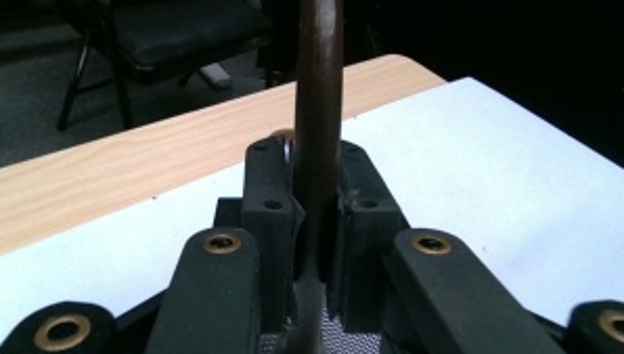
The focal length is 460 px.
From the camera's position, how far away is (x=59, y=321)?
0.189ft

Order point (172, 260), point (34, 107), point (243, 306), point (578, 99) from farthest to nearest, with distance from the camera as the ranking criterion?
1. point (34, 107)
2. point (578, 99)
3. point (172, 260)
4. point (243, 306)

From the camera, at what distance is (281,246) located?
83mm

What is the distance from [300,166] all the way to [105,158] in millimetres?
314

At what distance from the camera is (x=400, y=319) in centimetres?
7.7

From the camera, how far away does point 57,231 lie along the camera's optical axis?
0.30 m

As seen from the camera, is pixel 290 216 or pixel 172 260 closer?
pixel 290 216

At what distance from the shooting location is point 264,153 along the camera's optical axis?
0.11 metres

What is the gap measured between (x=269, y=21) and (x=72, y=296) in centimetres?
94.0

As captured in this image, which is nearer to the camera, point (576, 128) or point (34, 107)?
point (576, 128)

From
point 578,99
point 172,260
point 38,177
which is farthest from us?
point 578,99

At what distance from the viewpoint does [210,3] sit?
3.450 feet

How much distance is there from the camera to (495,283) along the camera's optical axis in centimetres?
6.8

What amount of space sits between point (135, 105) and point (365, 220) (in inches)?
57.19

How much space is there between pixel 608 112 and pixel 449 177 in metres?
0.82

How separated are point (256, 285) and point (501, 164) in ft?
1.32

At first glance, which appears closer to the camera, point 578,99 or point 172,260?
point 172,260

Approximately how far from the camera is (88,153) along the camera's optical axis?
35.8 centimetres

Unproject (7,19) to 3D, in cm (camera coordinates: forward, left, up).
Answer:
(160.5, 114.8, 59.3)

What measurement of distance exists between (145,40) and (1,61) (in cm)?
88.6

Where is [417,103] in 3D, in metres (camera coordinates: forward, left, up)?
(0.471, -0.106, 0.074)

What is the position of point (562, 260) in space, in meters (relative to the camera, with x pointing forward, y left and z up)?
(0.354, -0.185, -0.062)

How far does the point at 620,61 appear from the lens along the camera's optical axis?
0.98 meters
